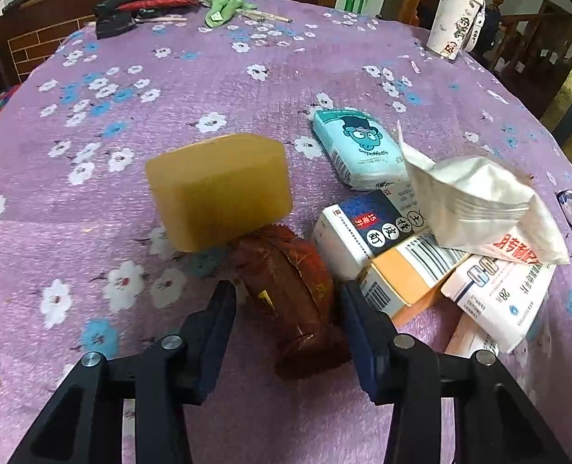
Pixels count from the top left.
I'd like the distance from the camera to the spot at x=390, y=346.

Roughly 7.4 cm.

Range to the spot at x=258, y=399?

Depth: 11.1 cm.

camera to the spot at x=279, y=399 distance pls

About 11.2 cm.

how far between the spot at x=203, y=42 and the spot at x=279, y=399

approx 37.3 cm

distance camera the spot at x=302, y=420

The camera is 10.8 cm from the spot at x=302, y=420.

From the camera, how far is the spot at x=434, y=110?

27.9 cm from the camera.

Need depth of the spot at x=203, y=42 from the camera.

28.7 cm.

